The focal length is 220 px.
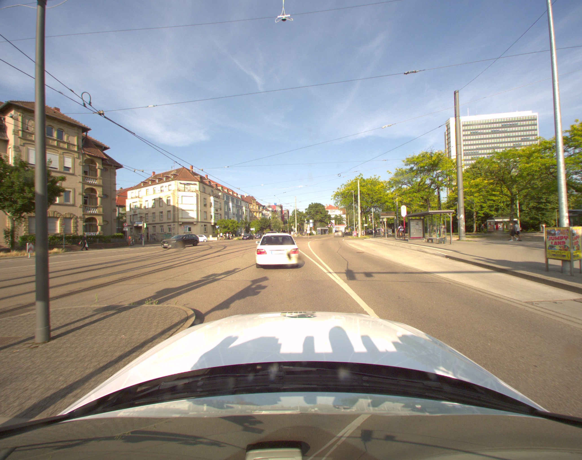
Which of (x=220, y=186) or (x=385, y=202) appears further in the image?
(x=220, y=186)

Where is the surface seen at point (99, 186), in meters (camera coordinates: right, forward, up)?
(-27.21, 30.26, 5.74)

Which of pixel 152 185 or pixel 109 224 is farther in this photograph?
pixel 152 185

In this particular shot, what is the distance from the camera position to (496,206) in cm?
4343

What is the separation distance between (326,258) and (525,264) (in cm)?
768

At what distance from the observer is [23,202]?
17854 mm

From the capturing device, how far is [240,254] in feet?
49.9

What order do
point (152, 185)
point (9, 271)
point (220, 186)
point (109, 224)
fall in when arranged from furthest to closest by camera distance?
point (220, 186) > point (152, 185) > point (109, 224) > point (9, 271)

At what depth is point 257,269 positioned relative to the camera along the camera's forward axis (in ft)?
28.8

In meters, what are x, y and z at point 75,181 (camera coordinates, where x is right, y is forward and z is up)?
(-28.19, 28.00, 5.97)

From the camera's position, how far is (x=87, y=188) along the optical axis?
3053 centimetres

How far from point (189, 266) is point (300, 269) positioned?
207 inches

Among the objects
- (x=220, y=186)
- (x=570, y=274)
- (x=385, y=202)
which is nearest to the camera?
(x=570, y=274)

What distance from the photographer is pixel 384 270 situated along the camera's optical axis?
8.08 meters

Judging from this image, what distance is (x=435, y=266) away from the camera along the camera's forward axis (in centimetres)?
851

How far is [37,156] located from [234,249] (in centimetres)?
1735

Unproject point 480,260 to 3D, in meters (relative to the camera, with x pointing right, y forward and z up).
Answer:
(7.30, 8.58, -1.23)

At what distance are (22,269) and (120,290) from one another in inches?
373

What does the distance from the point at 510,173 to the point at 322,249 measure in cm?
2676

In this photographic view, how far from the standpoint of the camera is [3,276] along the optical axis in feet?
28.1

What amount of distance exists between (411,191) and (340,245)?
12.9m

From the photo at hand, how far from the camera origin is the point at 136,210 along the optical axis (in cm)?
5689
